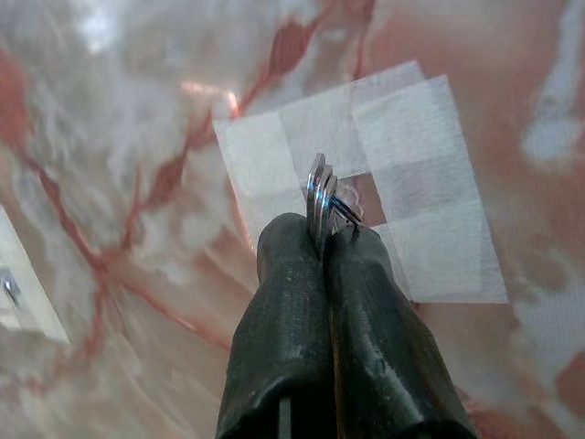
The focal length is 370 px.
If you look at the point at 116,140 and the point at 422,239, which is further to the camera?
the point at 116,140

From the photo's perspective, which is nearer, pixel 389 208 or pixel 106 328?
pixel 389 208

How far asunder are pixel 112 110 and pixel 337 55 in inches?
4.90

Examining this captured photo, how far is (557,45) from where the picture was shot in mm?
109

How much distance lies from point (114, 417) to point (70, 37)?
0.904 feet

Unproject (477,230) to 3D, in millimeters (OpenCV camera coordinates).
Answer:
(67, 5, 134)

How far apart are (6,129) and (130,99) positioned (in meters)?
0.116

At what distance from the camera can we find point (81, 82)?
19.6cm

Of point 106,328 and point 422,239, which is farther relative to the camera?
point 106,328

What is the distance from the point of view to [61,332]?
0.288 m

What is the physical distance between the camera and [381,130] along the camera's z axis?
0.137 metres

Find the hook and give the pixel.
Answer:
(347, 203)

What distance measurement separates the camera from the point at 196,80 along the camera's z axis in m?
0.165

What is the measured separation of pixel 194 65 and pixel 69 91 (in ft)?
0.289

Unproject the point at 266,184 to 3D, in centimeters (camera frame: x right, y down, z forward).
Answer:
(-1.2, -1.5, 16.6)

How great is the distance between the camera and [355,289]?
0.224 ft

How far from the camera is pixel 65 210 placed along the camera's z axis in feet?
0.778

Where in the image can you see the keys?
[321,198]

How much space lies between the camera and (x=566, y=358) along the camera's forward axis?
134 mm
